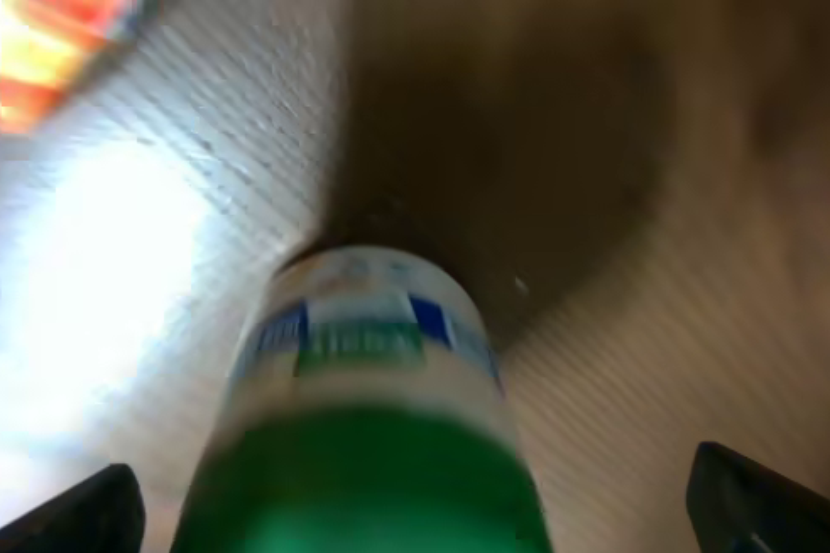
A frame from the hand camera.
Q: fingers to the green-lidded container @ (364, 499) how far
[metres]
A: 0.026 m
